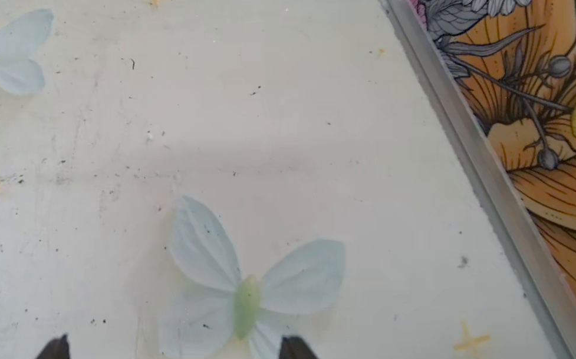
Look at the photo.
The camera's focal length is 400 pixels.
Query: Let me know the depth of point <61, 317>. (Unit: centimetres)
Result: About 18.9 centimeters.
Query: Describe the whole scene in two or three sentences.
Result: A white surface scattered with small dark specks and marks fills most of the view, with a pale blue butterfly with a green body near the bottom and part of another at the upper left. A light grey edge runs diagonally down the right side, and beyond it is an illustration of orange flowers with grey stems and leaves. Two dark, blurry tips poke in at the bottom edge.
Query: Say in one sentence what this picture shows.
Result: A speckled white surface decorated with pale butterflies, with part of an orange floral picture beside it.
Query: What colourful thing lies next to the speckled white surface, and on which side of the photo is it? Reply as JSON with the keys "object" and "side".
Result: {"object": "orange and grey floral picture", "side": "right"}
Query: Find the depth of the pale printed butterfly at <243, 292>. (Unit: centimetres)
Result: Roughly 22.8 centimeters from the viewpoint.
